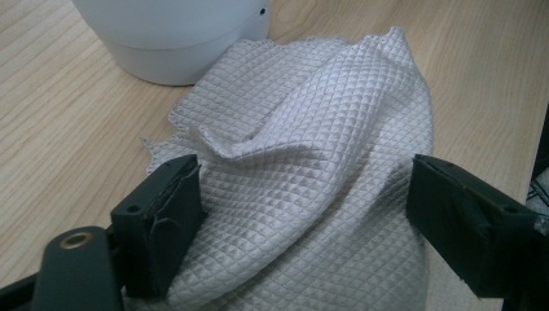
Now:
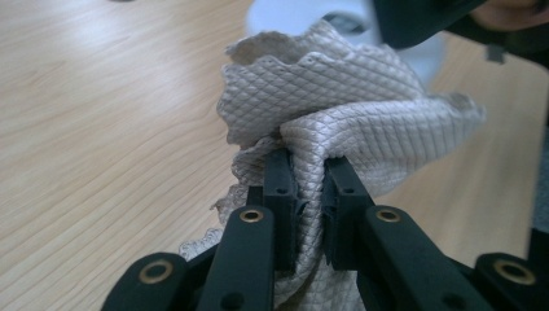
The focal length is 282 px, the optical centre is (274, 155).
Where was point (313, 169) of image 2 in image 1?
moved
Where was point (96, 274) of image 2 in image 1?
[30, 102]
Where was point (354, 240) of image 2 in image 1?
on the gripper
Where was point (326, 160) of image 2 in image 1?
moved
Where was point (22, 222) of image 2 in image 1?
out of view
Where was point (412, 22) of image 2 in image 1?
moved
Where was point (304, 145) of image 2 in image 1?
moved
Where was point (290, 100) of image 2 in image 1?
moved
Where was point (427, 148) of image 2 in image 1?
moved
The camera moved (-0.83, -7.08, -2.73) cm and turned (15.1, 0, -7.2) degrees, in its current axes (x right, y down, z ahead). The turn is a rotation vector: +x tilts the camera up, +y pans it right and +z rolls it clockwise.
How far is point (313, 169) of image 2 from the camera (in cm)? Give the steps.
In image 1: it moved, so can't triangulate
Depth ≈ 9.3 cm
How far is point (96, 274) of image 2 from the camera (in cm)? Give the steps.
In image 1: (30, 102)
Lens distortion: small
With the camera's turn undone = (30, 102) rotated by (-15.1, 0, 7.2) degrees = (41, 147)
Shift in y = 147 - 274 = -127 px
Pixels from centre = 147 - 155 = -8 px
Depth = (focal length × move down - pixels from centre × move ahead) / shift = (282 × (-7.08) - (-8) × (-2.73)) / (-127) = (-1996.56 - 21.84) / (-127) = -2018.4 / (-127) = 15.9 cm
